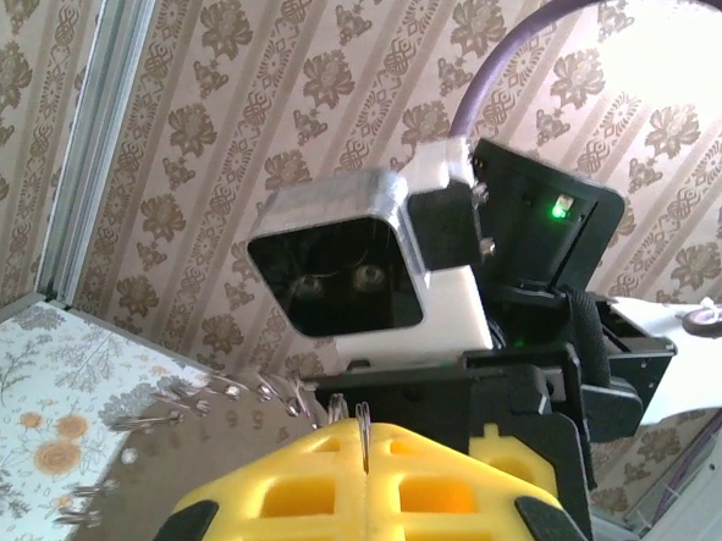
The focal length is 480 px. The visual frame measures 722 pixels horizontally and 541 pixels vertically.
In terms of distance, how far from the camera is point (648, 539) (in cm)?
43.2

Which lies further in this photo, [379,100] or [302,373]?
[302,373]

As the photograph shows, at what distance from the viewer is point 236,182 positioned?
657mm

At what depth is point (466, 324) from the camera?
147mm

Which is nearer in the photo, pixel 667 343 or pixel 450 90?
pixel 667 343

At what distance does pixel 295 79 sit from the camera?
608 millimetres

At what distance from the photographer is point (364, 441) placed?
81 mm

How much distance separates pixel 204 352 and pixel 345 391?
65.6 centimetres

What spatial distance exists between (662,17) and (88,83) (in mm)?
706

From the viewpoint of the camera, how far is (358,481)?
68 millimetres

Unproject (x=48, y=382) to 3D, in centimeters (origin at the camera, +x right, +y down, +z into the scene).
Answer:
(-35.8, 12.9, 53.6)

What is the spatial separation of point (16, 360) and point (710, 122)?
2.919 feet

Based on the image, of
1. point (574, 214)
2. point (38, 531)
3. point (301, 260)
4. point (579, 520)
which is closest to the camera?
point (579, 520)

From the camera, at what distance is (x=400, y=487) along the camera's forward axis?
6.9cm

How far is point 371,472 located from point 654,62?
681mm

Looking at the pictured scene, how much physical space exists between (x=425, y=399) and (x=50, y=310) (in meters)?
0.666

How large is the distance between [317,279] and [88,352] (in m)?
0.593

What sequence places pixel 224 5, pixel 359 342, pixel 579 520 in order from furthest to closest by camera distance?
1. pixel 224 5
2. pixel 359 342
3. pixel 579 520

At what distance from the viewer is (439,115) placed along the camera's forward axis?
24.11 inches

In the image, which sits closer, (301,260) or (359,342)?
(301,260)

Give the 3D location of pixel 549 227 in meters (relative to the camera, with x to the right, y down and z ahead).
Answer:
(0.078, -0.018, 0.198)

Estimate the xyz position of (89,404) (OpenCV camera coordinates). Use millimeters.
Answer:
(-309, 153, 535)

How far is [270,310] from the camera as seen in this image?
0.719 metres
